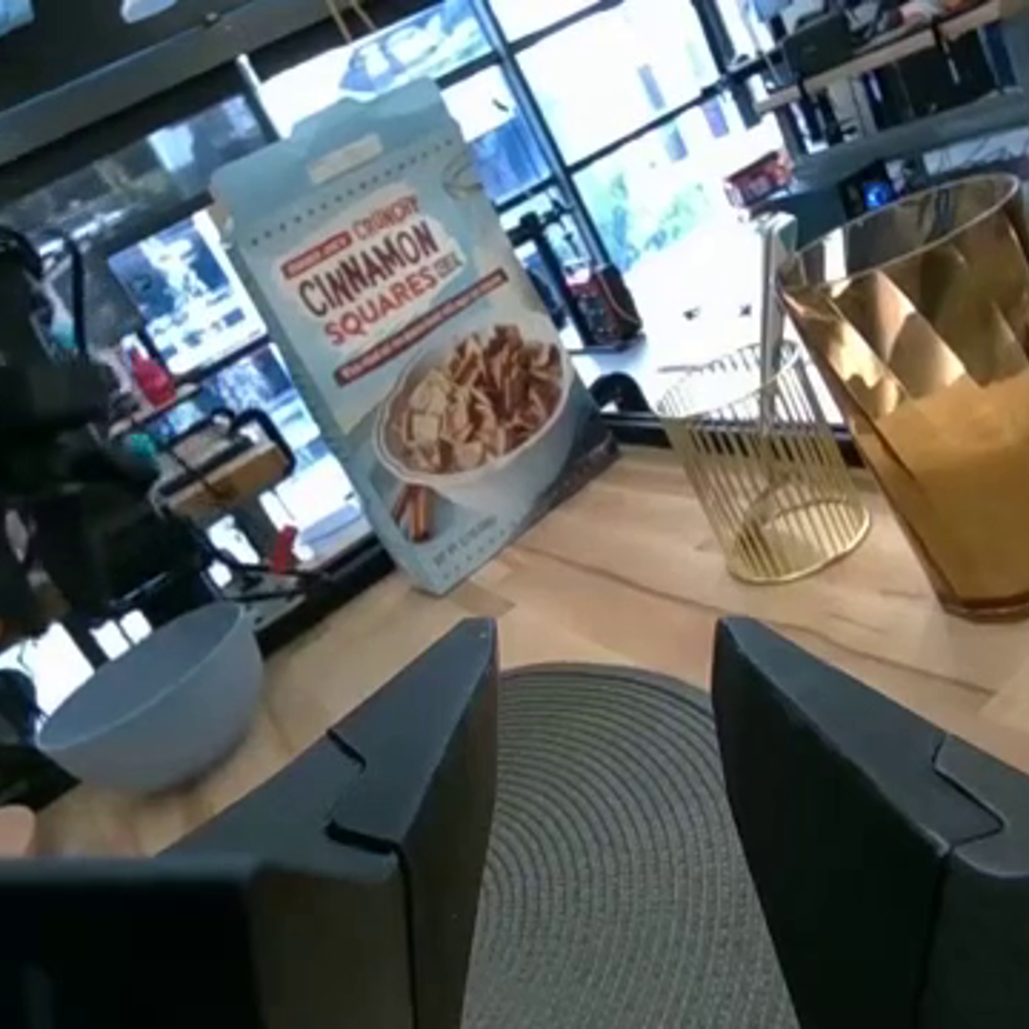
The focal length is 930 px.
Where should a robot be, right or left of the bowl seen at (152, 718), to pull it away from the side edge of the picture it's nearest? Right.
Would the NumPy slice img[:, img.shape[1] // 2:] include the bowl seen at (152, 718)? No.
